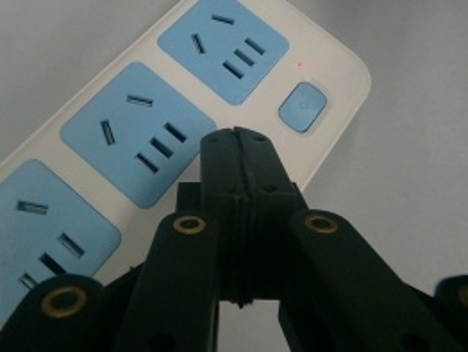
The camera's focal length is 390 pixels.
blue switch pixel ... x=302, y=106
